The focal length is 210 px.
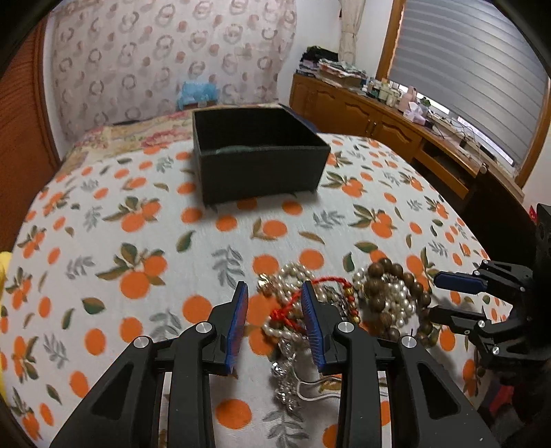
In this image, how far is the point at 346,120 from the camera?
143.2 centimetres

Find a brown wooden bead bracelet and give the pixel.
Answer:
(396, 296)

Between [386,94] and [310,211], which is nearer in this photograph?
[310,211]

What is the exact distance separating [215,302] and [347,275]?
10.7 cm

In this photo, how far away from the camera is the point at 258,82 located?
167.0cm

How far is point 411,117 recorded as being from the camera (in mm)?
999

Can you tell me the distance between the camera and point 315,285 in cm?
15.4

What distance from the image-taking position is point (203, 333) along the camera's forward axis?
74 millimetres

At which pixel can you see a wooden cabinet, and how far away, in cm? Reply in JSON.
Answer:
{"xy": [379, 117], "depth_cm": 116.9}

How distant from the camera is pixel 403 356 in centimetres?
5.7

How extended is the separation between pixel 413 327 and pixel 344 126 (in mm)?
1688

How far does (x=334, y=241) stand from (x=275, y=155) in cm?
9.4

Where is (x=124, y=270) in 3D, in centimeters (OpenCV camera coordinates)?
(-12.0, 2.9, 13.6)

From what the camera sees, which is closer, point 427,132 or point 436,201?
point 436,201

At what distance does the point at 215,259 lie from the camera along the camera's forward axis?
0.159 m

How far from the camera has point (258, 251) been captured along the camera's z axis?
0.170 meters

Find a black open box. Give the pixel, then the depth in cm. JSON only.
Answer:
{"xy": [258, 155], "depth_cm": 17.2}

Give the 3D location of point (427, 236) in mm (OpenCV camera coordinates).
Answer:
(196, 3, 221)

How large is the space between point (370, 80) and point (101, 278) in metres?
2.157

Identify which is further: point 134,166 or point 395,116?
point 395,116

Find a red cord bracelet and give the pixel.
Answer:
(279, 315)
